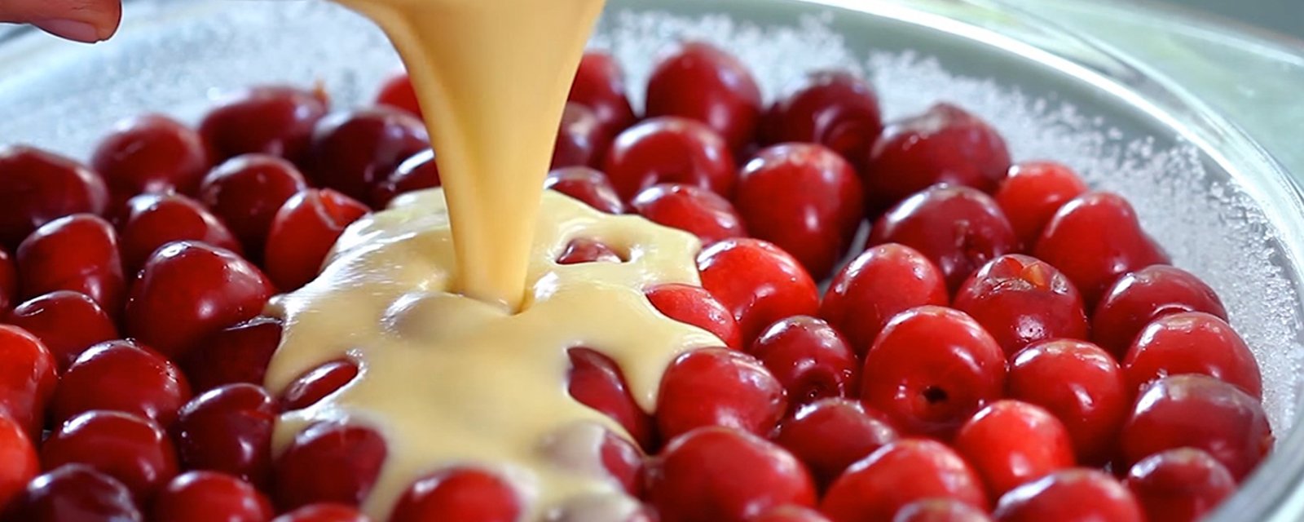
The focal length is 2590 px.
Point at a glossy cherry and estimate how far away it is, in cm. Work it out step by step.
Pixel: (932, 371)
Edge pixels: (861, 387), (1004, 356)
Size in pixels = √((1004 − 861)² + (387 − 356)²) = 146 px
Actual size ≈ 2.1 cm
Depth = focal length × actual size / size in pixels = 2590 × 2.1 / 146 = 37.3 cm
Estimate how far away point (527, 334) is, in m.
0.369
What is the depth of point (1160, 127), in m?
0.439
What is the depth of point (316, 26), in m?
0.507
